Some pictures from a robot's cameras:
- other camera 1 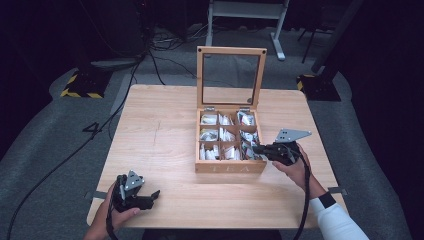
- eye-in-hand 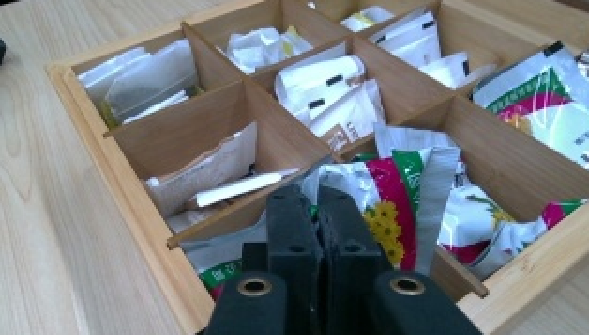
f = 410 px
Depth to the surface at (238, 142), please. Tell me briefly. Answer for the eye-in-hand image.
The surface at (238, 142) sits about 201 mm away.

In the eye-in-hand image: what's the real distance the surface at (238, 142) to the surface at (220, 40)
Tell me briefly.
They're about 90 mm apart.

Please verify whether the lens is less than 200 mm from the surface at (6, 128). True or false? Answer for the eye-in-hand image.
false

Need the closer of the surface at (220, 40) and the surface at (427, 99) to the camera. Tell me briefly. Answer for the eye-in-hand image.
Closer: the surface at (427, 99)

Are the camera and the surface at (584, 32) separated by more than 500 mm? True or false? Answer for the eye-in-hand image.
false

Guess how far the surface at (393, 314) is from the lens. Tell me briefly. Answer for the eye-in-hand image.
Somewhere near 63 mm.

